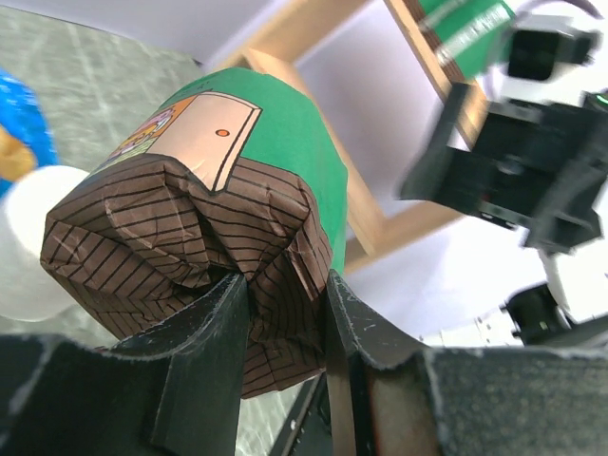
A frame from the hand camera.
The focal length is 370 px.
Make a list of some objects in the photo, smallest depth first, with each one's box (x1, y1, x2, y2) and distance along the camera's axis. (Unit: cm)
1. blue and yellow bag: [0, 69, 58, 198], 40.0 cm
2. green snack bag: [404, 0, 514, 82], 52.9 cm
3. wooden shelf: [217, 0, 486, 273], 59.3 cm

